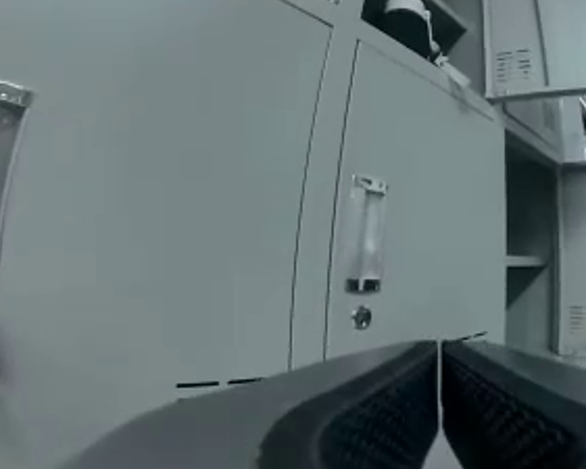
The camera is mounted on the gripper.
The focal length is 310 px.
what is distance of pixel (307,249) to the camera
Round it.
11 inches
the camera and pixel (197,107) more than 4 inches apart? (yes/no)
yes
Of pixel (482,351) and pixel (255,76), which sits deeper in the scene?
pixel (255,76)
